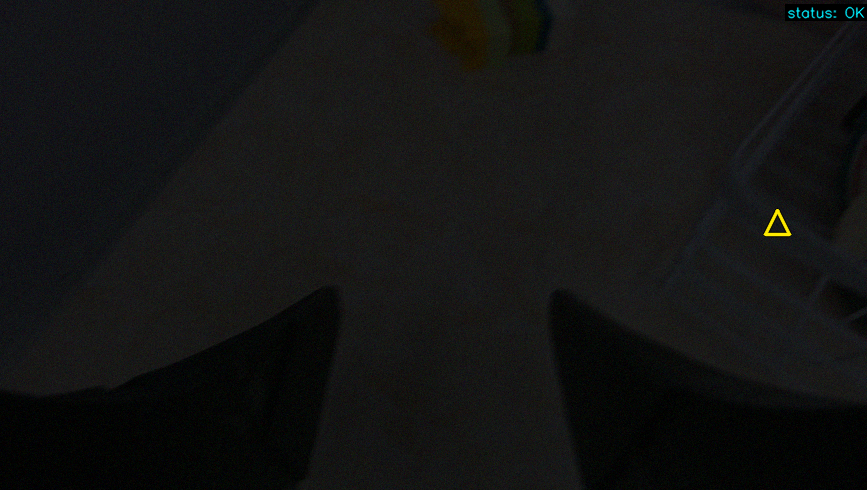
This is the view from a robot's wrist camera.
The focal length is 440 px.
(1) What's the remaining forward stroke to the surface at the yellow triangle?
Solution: 0.024 meters
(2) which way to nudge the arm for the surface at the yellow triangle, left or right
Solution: right
